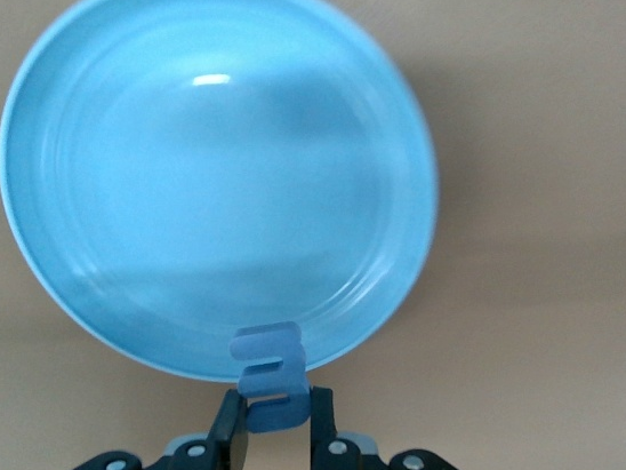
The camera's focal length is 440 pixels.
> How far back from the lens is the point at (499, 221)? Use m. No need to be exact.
0.23
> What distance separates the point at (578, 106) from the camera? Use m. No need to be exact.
0.21
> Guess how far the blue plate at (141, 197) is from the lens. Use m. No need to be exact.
0.22
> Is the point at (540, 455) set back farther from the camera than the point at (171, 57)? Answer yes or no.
Yes.
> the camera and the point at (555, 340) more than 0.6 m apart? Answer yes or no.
No.
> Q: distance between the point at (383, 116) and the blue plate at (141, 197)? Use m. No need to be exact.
0.12
